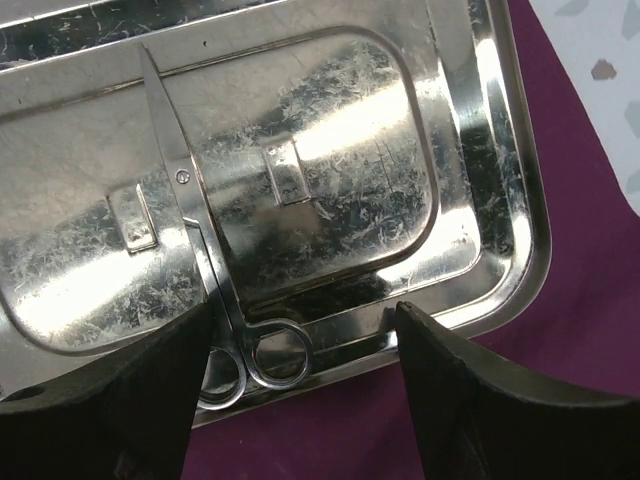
How long would a straight line from the point at (x=232, y=359) to the tray at pixel (x=480, y=200) be (cm)? 11.4
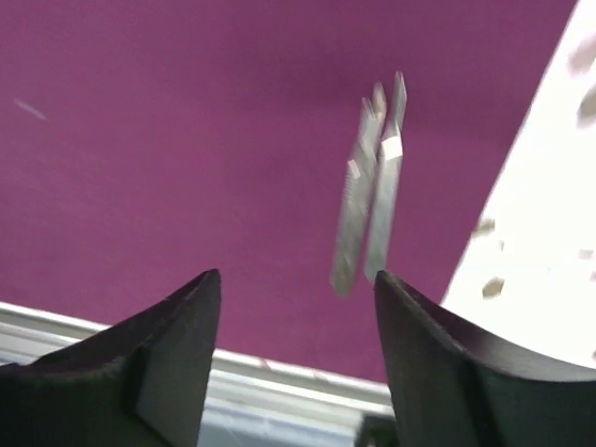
How long would a straight line from the point at (x=317, y=48) to the tweezers at pixel (x=357, y=192) be (cm)? 7.8
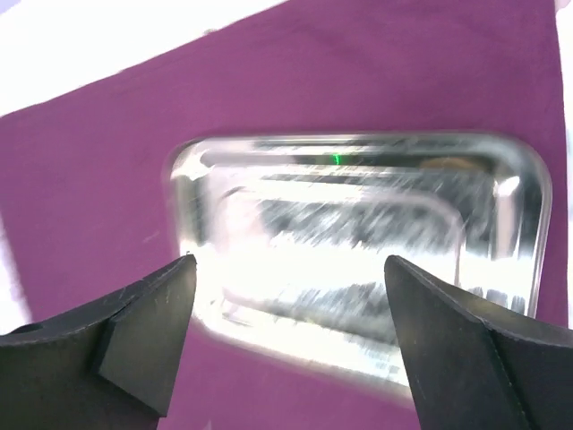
How long would a straight line from the tray at pixel (x=358, y=233) to the point at (x=97, y=57) be (cm)? 27.4
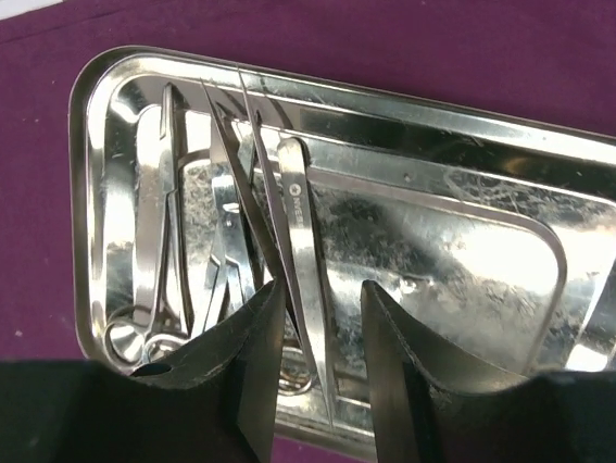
How long would a straight line from the point at (x=575, y=38) to the tray at pixel (x=404, y=107) be (cm)? 6.1
